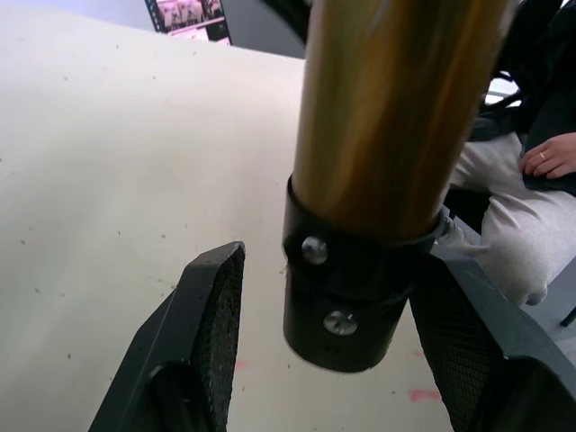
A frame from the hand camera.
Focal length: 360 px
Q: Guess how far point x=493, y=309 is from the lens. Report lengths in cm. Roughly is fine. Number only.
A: 6
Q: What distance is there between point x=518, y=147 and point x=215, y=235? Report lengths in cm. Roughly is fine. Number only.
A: 89
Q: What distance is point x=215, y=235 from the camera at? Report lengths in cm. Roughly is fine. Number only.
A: 20
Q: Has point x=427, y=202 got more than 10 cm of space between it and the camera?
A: nope
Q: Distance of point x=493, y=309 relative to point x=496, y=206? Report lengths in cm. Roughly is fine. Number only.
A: 91
